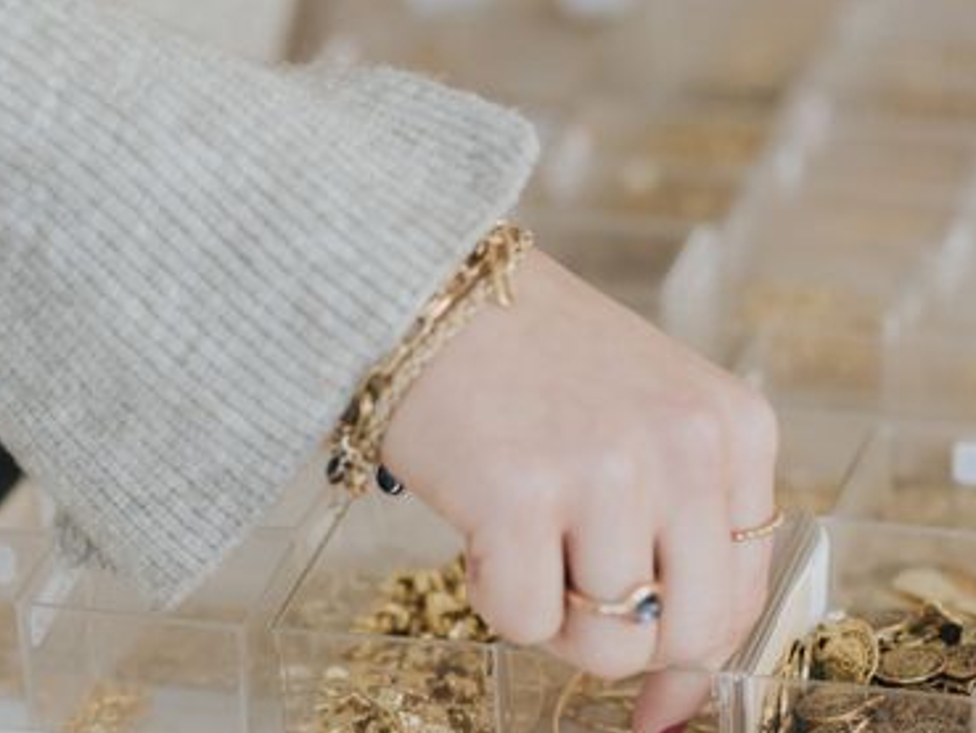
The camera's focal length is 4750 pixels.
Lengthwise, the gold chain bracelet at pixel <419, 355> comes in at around 2.7in.
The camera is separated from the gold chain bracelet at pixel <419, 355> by 40.0in.
